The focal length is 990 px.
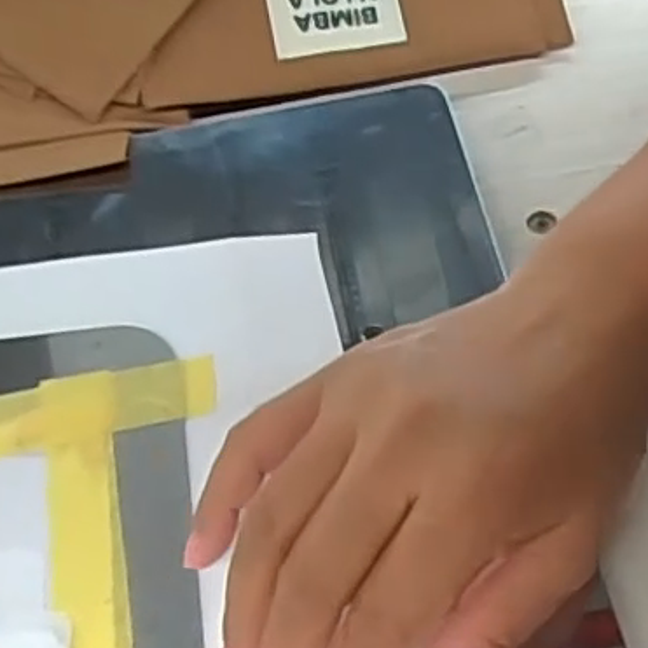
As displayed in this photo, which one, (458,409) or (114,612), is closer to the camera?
(458,409)

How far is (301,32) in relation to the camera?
0.450m

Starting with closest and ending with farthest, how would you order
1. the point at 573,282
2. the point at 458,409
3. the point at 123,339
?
the point at 458,409
the point at 573,282
the point at 123,339

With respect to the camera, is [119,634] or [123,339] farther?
[123,339]

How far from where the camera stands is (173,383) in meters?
0.343

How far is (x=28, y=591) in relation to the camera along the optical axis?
307mm

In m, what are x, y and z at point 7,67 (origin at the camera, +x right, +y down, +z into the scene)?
(-0.136, -0.111, 0.438)

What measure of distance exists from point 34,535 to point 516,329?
166 mm

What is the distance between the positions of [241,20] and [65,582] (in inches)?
10.29

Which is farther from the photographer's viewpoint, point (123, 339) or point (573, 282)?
point (123, 339)

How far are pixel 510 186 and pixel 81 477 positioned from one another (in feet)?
0.672

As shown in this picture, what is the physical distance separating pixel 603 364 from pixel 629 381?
0.010 m

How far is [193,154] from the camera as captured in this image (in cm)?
41.3

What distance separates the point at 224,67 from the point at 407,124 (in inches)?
3.47

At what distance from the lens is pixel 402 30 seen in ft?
1.477

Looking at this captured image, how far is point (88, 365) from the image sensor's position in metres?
0.356

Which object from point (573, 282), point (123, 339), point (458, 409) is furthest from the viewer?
point (123, 339)

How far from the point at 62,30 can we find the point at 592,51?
0.779 feet

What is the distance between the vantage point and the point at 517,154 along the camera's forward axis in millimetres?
417

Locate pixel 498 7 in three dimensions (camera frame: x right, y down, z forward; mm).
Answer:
(81, -146, 459)

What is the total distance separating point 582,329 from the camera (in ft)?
0.896

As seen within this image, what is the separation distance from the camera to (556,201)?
0.402 metres

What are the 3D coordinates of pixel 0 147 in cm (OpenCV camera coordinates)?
(-13.5, -7.4, 42.6)
